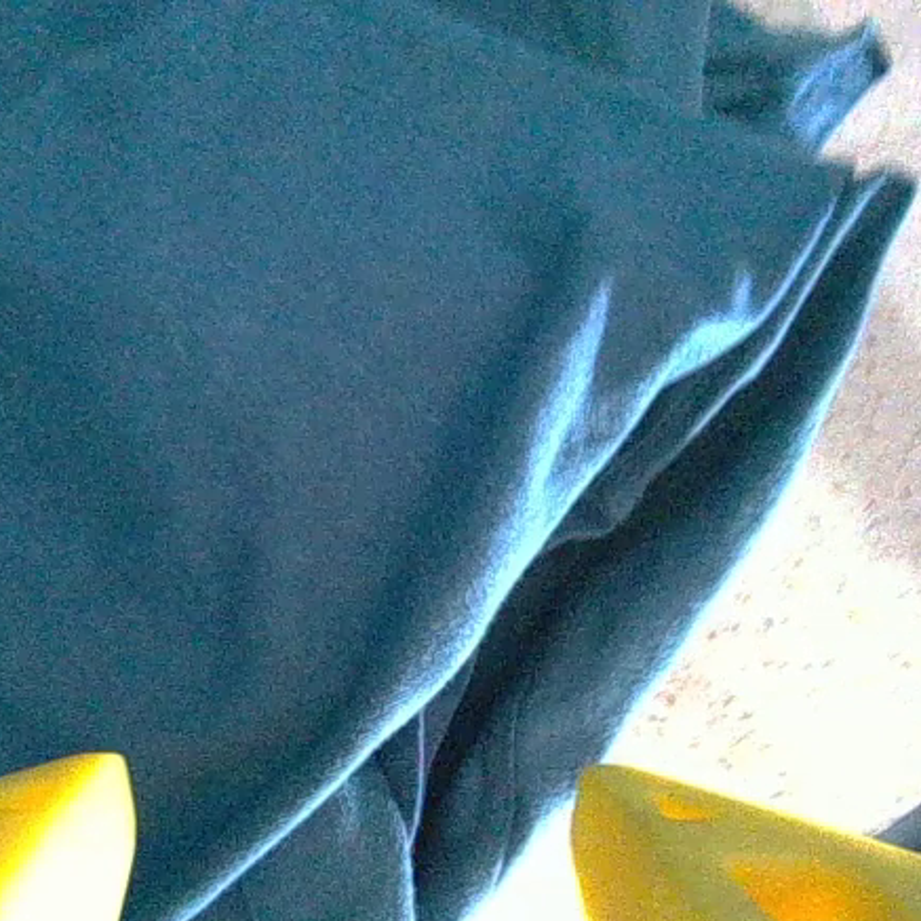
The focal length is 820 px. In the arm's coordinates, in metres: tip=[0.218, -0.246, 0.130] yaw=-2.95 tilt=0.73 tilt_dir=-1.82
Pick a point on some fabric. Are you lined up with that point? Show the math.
Fabric: pixel (281, 401)
Spot straight below the gripper: (268, 763)
Gap right in the picture ~ 0.002 m
Gap up in the picture ~ 0.060 m
Picture right, in the arm's axes = (cos(yaw), sin(yaw)) = (cos(-2.95), sin(-2.95)) = (-0.982, -0.190)
Picture up, in the arm's axes = (-sin(yaw), cos(yaw)) = (0.190, -0.982)
Move = gap right * picture right + gap up * picture up = 0.002 * (-0.982, -0.190) + 0.060 * (0.190, -0.982) = (0.009, -0.059) m
Target = tip + move = (0.218, -0.246) + (0.009, -0.059) = (0.227, -0.305) m
Length of the move = sqrt(0.009**2 + (-0.059)**2) = 0.060 m
Lined up (within 0.02 m)? 0.060 >= 0.02, so no
